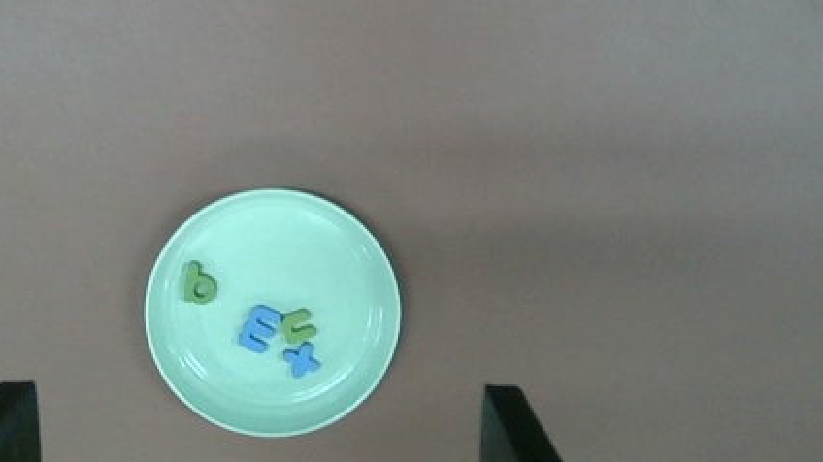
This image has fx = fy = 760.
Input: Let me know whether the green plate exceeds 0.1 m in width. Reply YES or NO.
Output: YES
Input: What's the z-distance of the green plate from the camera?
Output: About 0.607 m from the camera.
